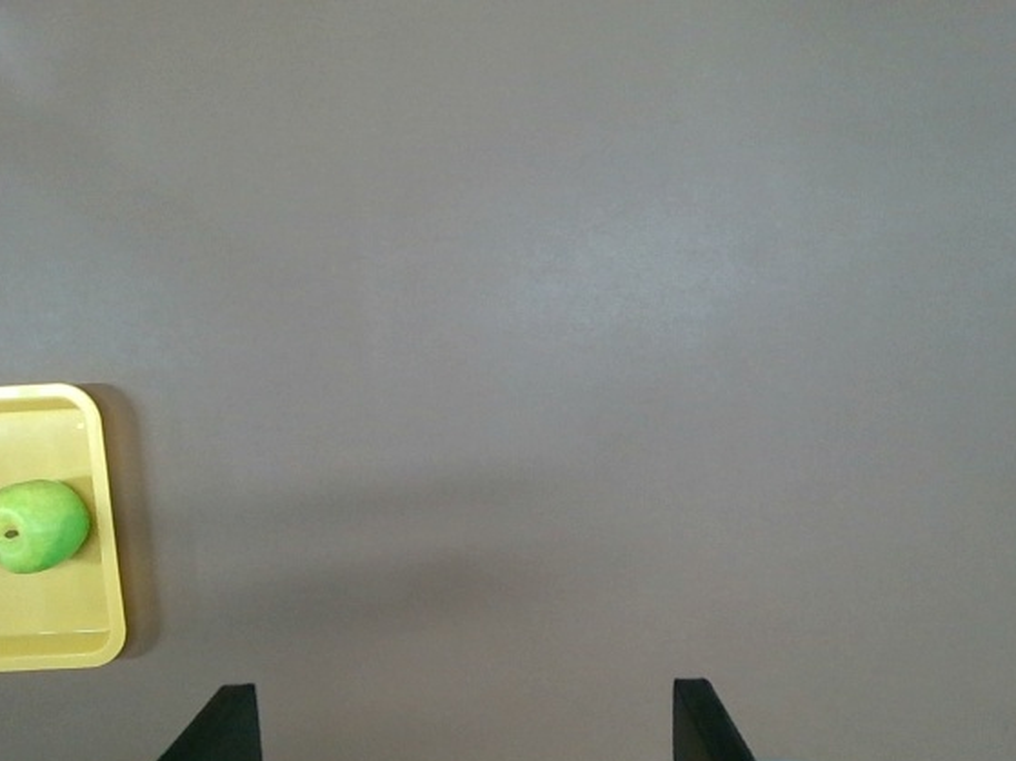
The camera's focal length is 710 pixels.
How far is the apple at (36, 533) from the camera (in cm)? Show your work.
Real size ~ 7.8 cm
Edges: (13, 485), (53, 566)
Size in the image = sqrt((53 - 13)**2 + (566 - 485)**2) = 90 px
Distance from the camera = focal length * real size / size in the image = 710 * 7.8 / 90 = 61.5 cm
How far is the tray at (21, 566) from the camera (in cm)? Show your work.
Real size ~ 26.1 cm
Edges: (12, 388), (27, 669)
Size in the image = sqrt((27 - 12)**2 + (669 - 388)**2) = 281 px
Distance from the camera = focal length * real size / size in the image = 710 * 26.1 / 281 = 65.9 cm
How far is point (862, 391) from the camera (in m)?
0.628
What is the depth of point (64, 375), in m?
0.649
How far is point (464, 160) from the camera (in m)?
0.619
